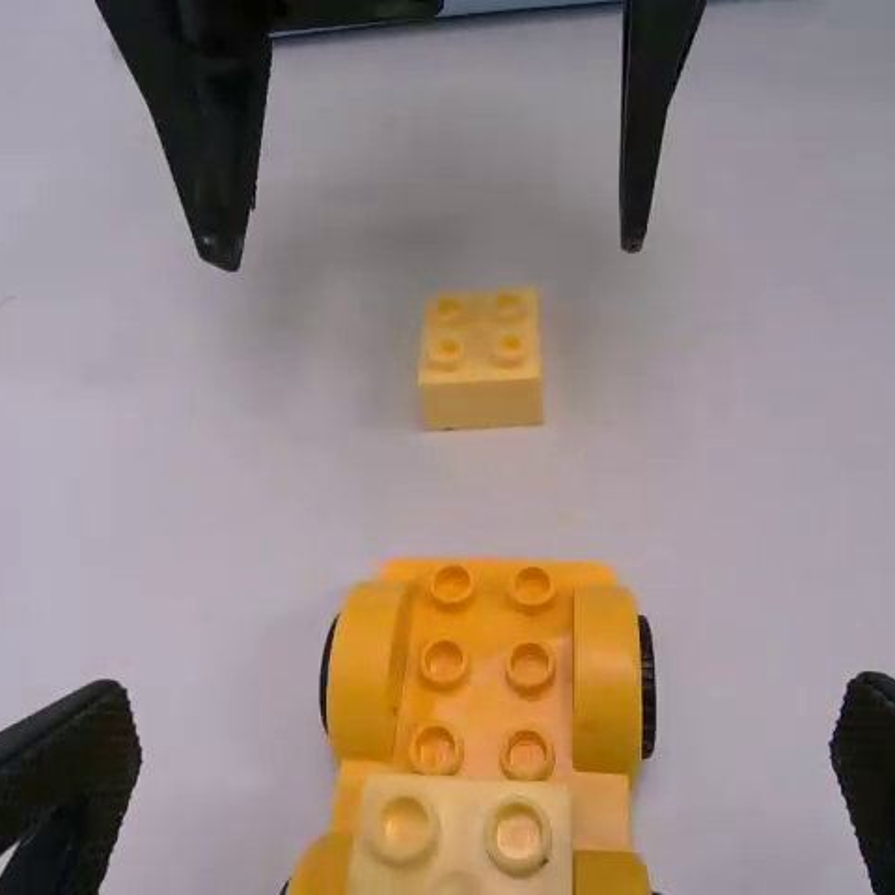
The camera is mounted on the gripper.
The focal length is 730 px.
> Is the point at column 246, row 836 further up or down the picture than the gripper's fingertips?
down
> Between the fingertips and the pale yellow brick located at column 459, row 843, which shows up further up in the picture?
the fingertips
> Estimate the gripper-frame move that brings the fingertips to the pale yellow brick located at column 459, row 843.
0.4 centimeters to the left, 2.4 centimeters down and 0.0 centimeters back
